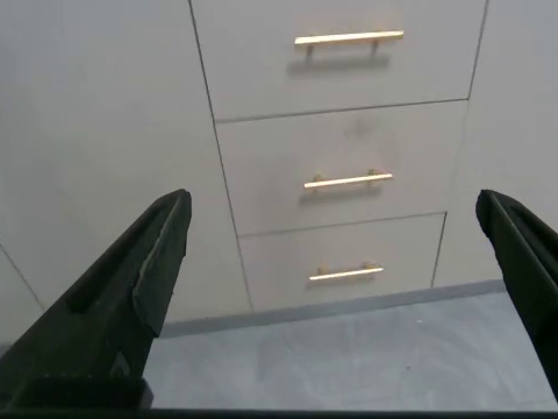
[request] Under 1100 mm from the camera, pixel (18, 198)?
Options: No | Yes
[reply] Yes
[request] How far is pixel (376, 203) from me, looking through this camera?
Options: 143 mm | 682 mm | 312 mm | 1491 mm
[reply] 682 mm
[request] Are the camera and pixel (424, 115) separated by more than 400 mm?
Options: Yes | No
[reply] Yes
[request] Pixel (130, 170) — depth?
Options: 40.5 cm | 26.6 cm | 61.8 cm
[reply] 61.8 cm
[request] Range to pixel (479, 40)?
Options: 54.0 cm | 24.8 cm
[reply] 54.0 cm
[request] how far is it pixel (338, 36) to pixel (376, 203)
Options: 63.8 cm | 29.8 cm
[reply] 29.8 cm
